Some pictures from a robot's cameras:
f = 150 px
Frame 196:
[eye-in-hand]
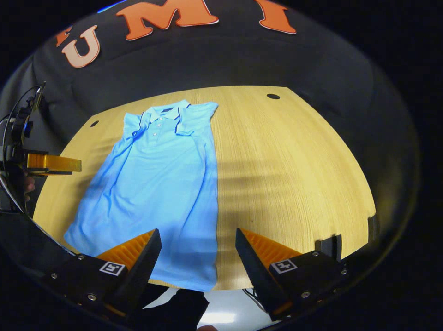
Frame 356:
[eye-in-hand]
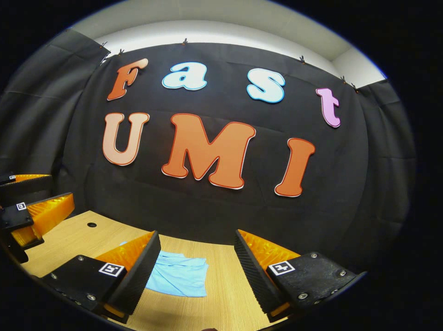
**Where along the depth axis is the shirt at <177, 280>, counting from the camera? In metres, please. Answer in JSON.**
{"answer_m": 0.326}

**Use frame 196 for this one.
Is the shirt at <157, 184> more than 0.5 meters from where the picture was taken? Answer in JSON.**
{"answer": false}

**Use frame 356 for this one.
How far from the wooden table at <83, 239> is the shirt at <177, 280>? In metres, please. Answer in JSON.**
{"answer_m": 0.434}

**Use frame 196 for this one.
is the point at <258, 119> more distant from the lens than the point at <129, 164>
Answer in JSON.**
{"answer": true}

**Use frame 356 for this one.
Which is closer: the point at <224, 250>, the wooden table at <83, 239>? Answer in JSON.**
{"answer": "wooden table at <83, 239>"}

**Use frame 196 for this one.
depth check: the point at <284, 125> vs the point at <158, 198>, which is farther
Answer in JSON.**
{"answer": "point at <284, 125>"}

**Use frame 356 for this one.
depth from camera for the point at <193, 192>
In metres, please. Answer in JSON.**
{"answer_m": 0.600}

